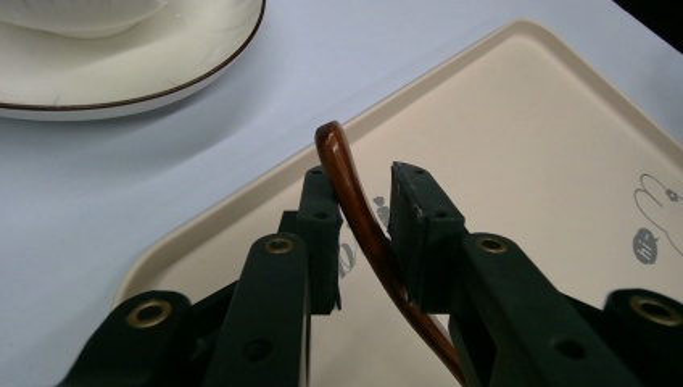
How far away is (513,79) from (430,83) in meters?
0.086

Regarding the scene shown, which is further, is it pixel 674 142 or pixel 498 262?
pixel 674 142

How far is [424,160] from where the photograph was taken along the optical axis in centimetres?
20.4

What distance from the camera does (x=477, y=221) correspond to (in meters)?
0.196

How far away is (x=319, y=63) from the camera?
216 millimetres

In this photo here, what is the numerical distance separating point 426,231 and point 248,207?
0.097 meters

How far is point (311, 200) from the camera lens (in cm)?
8.9

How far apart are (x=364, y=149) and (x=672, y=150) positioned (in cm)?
27.6

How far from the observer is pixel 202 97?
0.590 feet

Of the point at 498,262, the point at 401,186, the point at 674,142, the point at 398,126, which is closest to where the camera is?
the point at 498,262

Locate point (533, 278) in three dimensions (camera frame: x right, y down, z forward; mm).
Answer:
(36, 16, 65)

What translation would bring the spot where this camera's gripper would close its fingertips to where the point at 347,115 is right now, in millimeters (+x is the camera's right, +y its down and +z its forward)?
(-7, -48, 93)

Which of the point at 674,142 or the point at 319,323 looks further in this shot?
the point at 674,142

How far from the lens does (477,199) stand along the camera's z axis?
0.204 metres

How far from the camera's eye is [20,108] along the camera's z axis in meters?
0.120

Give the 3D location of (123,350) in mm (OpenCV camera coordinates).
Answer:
(-33, 24, 52)

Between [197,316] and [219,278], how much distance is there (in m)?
0.081

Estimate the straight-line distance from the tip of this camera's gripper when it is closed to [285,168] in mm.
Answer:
63

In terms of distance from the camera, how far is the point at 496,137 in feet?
0.763

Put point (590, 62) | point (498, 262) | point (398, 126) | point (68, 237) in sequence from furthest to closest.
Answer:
point (590, 62)
point (398, 126)
point (68, 237)
point (498, 262)

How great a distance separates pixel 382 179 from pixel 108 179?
0.421 ft

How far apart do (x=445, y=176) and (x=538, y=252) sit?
0.226 ft

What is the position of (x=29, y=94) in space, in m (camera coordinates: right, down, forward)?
(-0.131, -0.042, 0.145)

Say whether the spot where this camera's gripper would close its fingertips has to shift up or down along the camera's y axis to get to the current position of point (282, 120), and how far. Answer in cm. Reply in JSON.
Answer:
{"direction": "up", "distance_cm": 4.2}

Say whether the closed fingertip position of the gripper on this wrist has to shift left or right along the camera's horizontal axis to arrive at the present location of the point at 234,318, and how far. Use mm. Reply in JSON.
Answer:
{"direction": "left", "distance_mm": 27}

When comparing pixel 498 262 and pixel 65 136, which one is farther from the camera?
pixel 65 136

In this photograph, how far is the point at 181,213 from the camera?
5.97 inches
